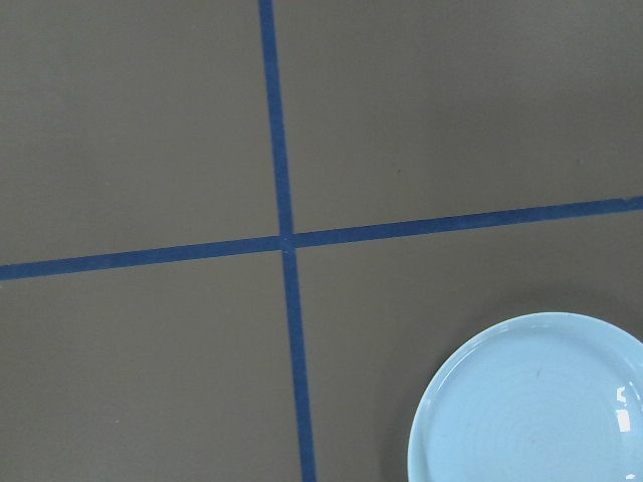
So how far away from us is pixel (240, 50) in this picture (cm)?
~31.1 centimetres

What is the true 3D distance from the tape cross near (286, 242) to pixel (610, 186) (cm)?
~21.7 centimetres

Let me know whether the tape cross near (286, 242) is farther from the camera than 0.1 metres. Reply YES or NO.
YES

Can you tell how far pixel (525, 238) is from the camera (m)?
~0.311 metres

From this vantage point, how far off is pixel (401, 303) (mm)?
~308 millimetres

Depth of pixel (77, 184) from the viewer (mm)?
~305 millimetres

